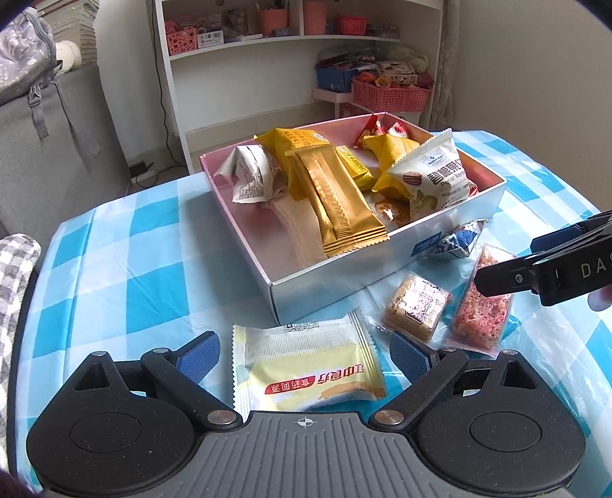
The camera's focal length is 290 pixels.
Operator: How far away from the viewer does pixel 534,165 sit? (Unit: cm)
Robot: 36 centimetres
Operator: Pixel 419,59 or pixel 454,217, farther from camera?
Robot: pixel 419,59
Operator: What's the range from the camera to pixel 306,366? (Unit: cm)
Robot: 15 centimetres
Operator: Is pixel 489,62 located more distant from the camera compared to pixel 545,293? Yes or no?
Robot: yes
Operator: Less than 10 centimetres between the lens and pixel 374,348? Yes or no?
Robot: no
